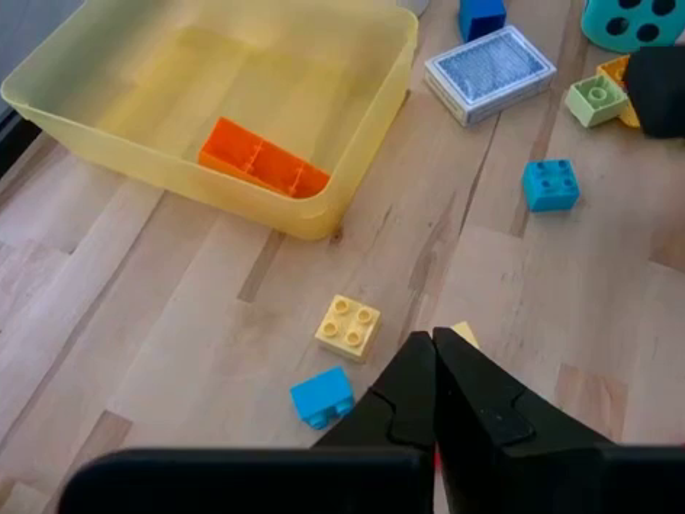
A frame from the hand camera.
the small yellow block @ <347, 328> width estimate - 3cm
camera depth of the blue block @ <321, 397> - 26cm
